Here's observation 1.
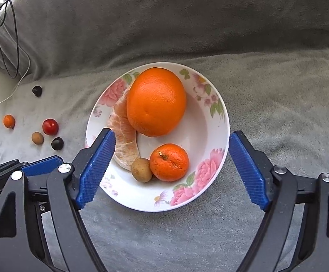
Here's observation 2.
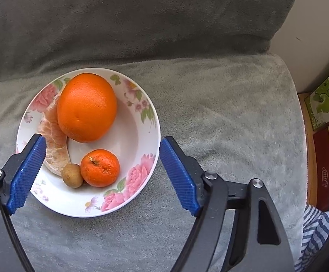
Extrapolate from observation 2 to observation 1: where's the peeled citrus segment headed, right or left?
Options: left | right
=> right
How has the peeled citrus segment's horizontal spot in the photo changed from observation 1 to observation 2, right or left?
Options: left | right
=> left
